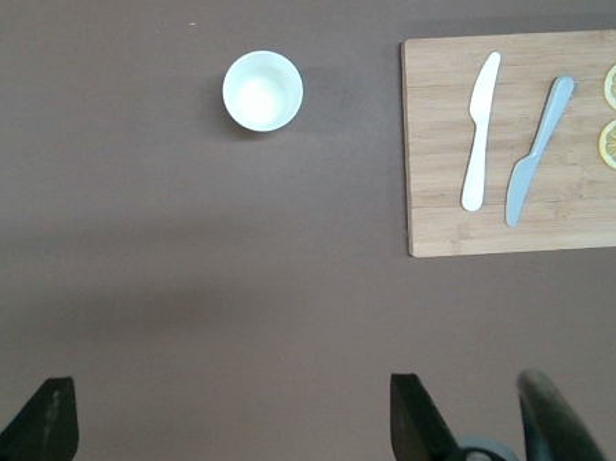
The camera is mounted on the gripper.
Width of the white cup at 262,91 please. 78 millimetres
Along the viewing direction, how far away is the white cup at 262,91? 569 millimetres
